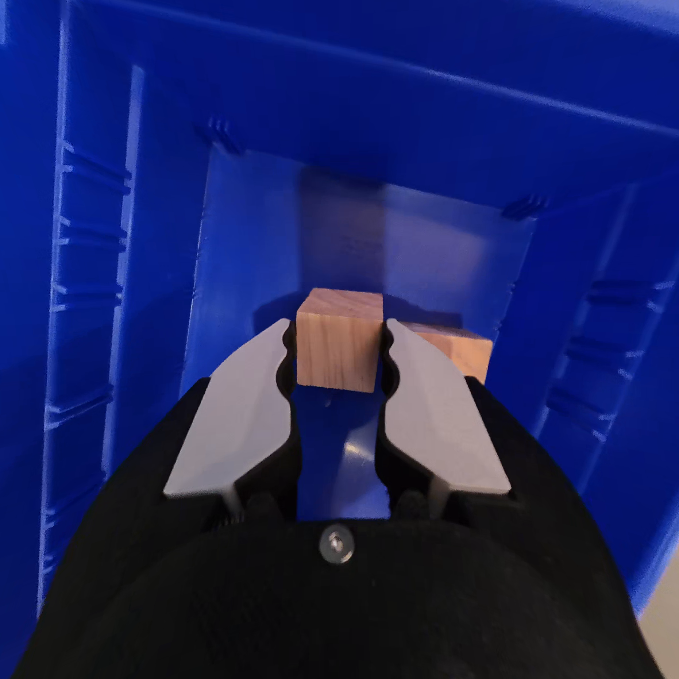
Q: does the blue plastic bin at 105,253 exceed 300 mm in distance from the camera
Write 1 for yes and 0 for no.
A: 0
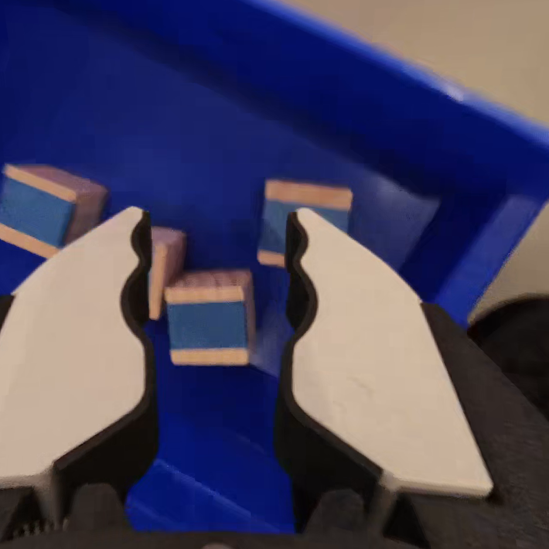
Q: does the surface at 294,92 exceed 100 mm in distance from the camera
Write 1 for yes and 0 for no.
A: 1
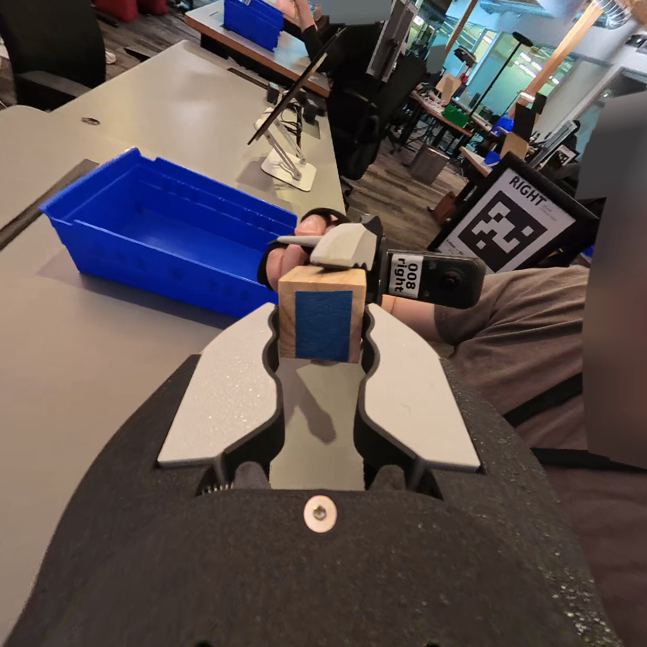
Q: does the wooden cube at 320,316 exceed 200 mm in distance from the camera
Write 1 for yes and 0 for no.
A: 0
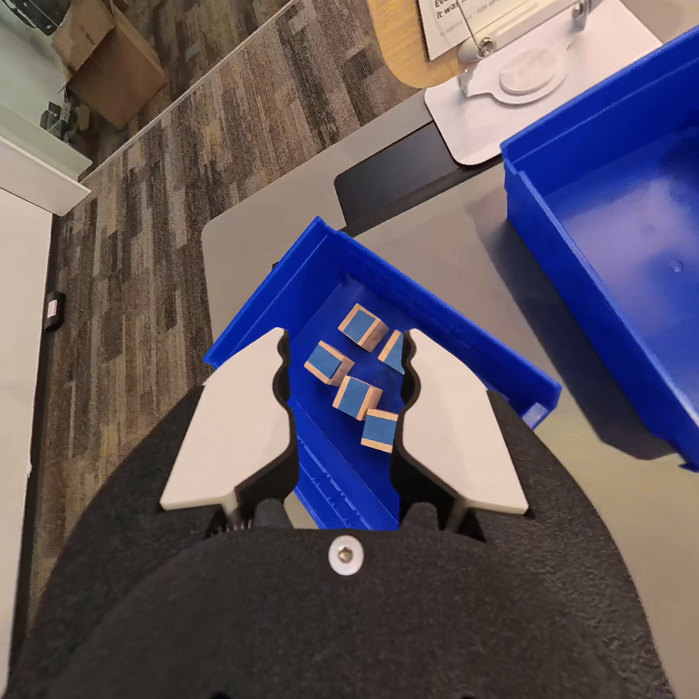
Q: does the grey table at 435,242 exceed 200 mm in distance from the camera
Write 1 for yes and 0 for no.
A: 1
